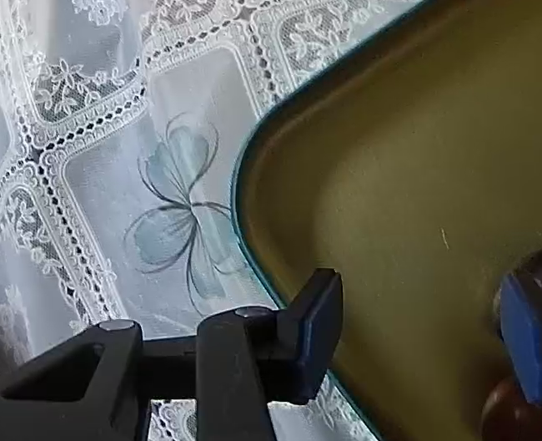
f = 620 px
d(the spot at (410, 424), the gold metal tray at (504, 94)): 13.2 centimetres
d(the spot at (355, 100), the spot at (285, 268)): 6.8 centimetres
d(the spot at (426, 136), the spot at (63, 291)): 17.6 centimetres
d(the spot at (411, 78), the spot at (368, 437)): 13.8 centimetres
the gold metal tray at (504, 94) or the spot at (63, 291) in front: the gold metal tray at (504, 94)
